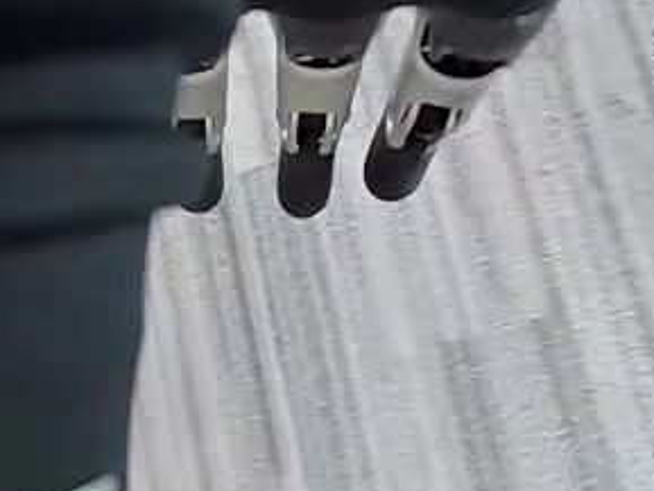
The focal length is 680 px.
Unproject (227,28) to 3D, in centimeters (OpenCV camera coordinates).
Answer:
(-1.0, -2.0, 6.9)

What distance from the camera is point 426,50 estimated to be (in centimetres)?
14.3

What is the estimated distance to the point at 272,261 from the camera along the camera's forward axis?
65.7cm

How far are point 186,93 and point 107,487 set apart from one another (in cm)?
10.1

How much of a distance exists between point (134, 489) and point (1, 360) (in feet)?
2.10

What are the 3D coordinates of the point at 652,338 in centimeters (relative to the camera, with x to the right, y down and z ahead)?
(23.7, 7.2, 55.4)

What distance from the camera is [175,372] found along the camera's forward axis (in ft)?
2.13

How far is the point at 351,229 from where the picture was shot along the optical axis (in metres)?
0.65

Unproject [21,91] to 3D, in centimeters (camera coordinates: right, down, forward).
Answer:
(-2.2, -1.1, 4.8)

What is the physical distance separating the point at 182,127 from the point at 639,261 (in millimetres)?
499

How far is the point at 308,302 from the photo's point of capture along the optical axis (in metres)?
0.63

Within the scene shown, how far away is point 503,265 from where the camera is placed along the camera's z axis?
1.963ft

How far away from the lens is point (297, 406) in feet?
1.98

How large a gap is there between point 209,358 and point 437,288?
219 millimetres

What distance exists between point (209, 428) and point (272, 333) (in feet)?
0.36

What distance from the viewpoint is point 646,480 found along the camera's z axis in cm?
52.2

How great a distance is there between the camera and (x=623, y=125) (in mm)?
612

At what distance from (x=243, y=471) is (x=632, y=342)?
0.33 metres
